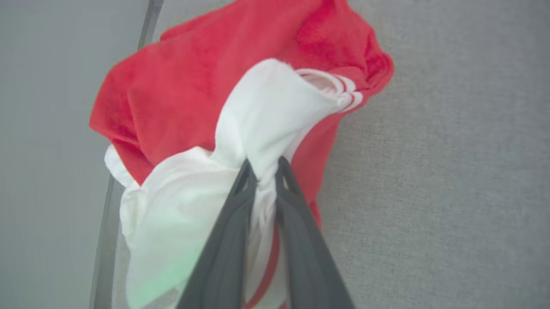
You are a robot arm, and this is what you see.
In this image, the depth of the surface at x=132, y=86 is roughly 16.8 cm.
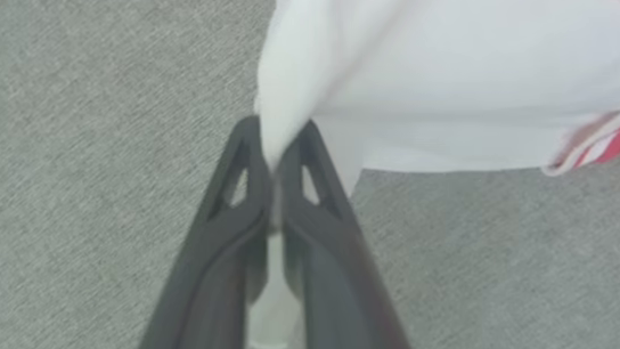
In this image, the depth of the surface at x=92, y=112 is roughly 21.6 cm.
